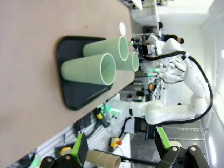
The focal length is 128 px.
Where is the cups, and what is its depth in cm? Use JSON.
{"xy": [89, 68], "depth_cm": 31.9}
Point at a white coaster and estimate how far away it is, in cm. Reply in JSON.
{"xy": [122, 28], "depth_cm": 79.2}
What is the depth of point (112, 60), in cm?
36.2
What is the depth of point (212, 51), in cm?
329.1
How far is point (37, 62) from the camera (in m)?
0.308
